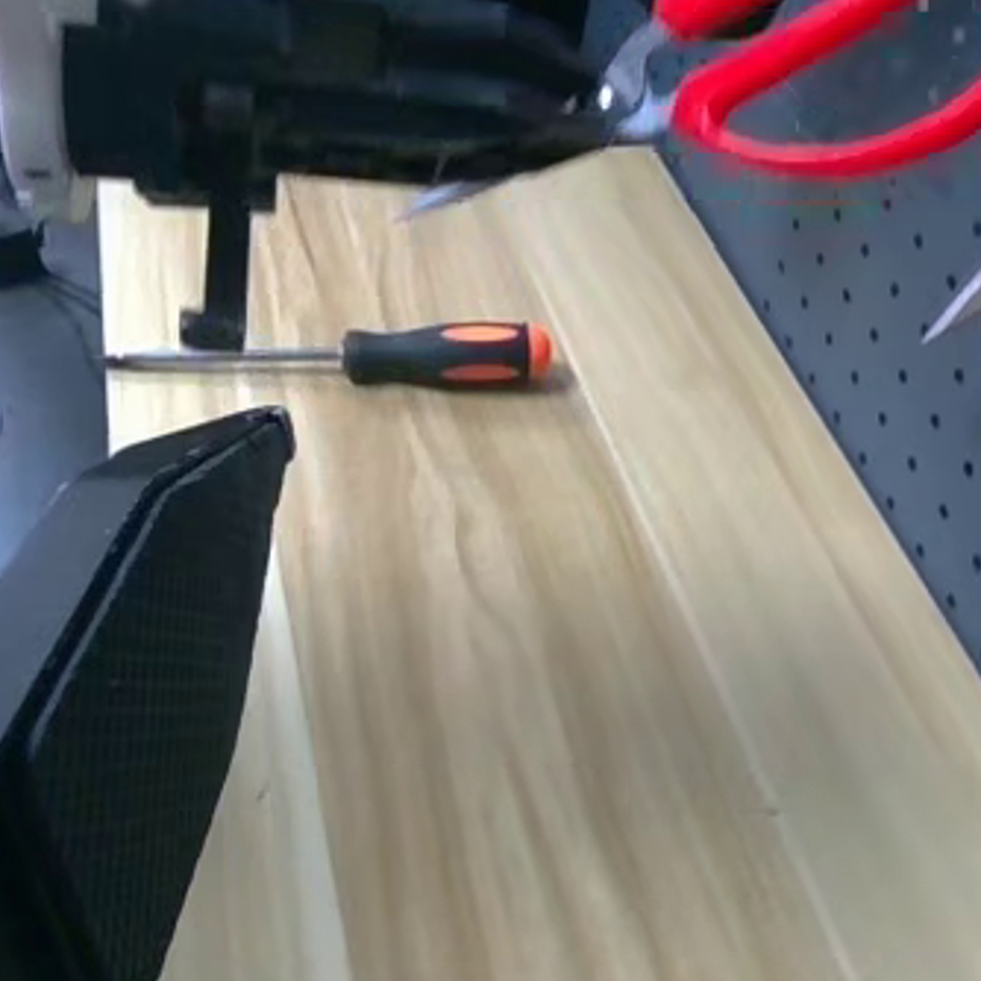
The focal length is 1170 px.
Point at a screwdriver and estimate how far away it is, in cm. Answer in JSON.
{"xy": [459, 353], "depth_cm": 46.0}
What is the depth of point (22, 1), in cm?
18.3
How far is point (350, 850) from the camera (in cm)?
32.8
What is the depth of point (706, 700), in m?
0.38
